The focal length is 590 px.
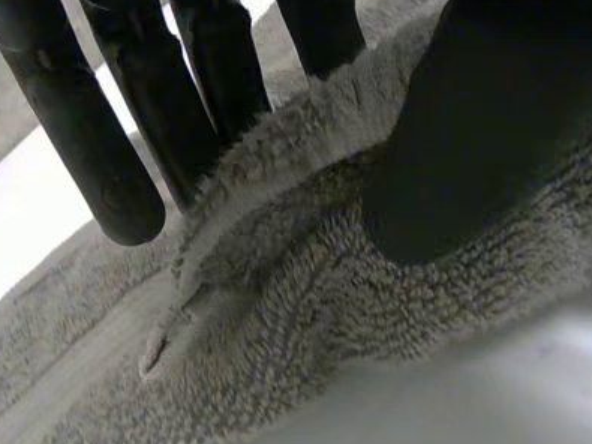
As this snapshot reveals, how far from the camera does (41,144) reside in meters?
0.562

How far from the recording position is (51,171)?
51.0 cm

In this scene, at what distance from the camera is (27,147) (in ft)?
1.876

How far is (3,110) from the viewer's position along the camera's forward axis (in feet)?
1.896
